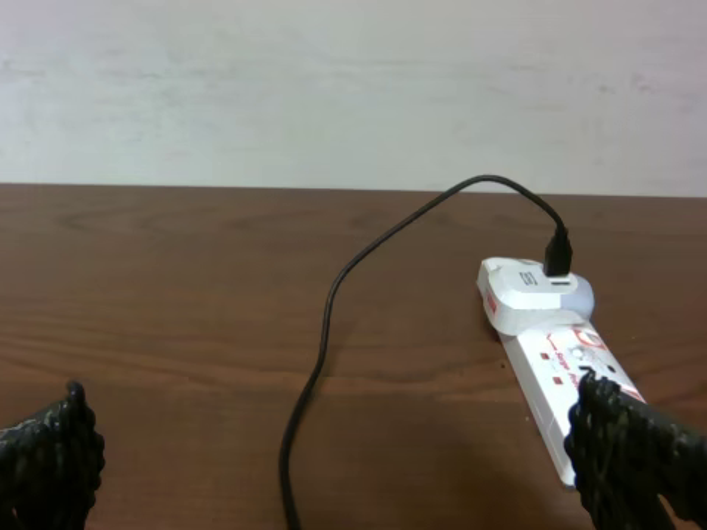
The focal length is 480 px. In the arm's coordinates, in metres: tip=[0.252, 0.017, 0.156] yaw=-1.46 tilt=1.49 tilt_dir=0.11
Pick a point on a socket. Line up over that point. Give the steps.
Socket: pixel (566, 361)
Where the gripper would land: below the image
Gap right in the image ≈ 0.148 m
Gap up in the image ≈ 0.167 m
Image right, in the arm's axes = (cos(yaw), sin(yaw)) = (cos(-1.46), sin(-1.46)) = (0.111, -0.994)
Image up, in the arm's axes = (-sin(yaw), cos(yaw)) = (0.994, 0.111)
Move = gap right × image right + gap up × image up = 0.148 × (0.111, -0.994) + 0.167 × (0.994, 0.111) = (0.182, -0.129) m
Target = tip + move = (0.252, 0.017) + (0.182, -0.129) = (0.434, -0.112) m
Distance to move = √(0.182² + (-0.129)²) = 0.223 m
Lined up before moving (within 0.02 m)? 0.223 ≥ 0.02, so no
